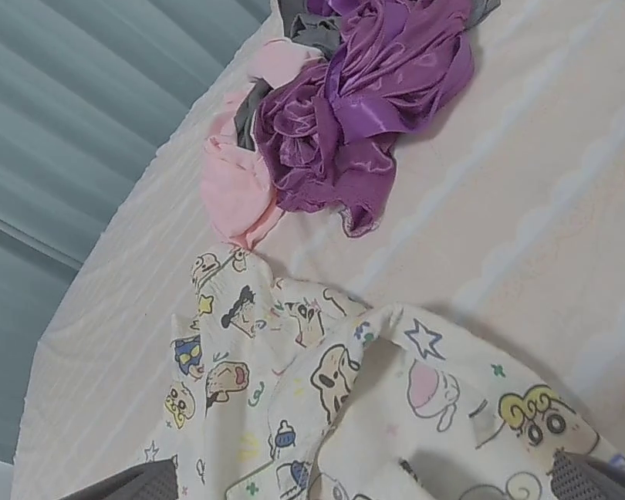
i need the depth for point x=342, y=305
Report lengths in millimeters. 270 mm
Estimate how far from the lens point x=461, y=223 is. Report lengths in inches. 9.6 in
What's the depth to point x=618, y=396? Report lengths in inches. 5.3 in
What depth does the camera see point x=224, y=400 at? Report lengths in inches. 11.9 in
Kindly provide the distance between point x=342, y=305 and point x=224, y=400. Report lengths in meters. 0.126 m
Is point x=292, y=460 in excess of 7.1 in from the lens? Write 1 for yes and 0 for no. 1
